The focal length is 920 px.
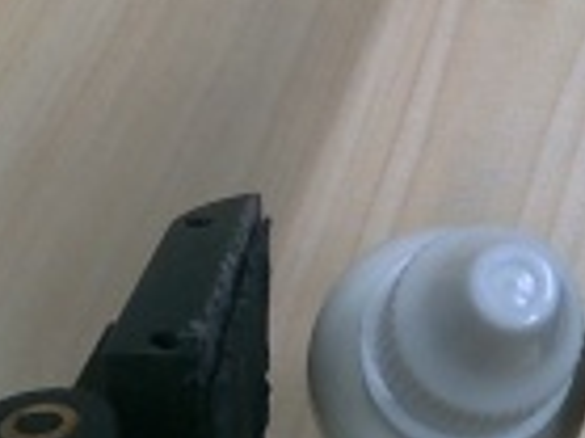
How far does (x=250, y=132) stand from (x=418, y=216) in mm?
32

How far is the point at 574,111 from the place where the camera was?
0.158m

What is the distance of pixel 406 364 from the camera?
84 mm

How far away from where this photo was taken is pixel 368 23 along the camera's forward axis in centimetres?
16.4

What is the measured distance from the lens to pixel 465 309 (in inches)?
3.11

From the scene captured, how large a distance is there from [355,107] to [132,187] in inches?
1.60

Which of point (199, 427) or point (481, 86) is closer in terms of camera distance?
point (199, 427)

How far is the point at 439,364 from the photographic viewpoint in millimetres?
82

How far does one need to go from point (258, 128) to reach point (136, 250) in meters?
0.029

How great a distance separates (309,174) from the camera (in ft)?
0.513

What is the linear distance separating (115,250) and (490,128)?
6.7 cm

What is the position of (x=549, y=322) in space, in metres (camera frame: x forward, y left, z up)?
(0.079, -0.023, -0.009)

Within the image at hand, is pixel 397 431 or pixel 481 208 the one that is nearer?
pixel 397 431

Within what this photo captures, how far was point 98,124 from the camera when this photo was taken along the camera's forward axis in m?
0.160

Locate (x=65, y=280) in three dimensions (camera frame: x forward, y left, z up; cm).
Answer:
(15.2, 3.7, -1.0)

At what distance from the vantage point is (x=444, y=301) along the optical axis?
8.0cm
